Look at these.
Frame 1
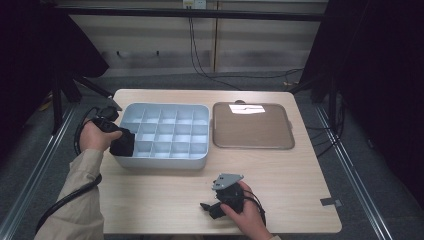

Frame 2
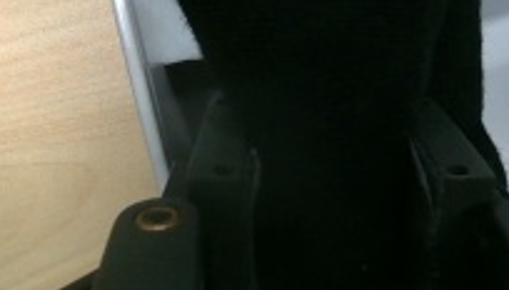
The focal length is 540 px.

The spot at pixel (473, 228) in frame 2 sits 3.0 in from the camera.
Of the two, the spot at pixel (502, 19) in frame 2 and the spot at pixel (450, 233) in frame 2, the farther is the spot at pixel (502, 19) in frame 2.
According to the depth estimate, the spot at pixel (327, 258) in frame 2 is 3.6 in from the camera.
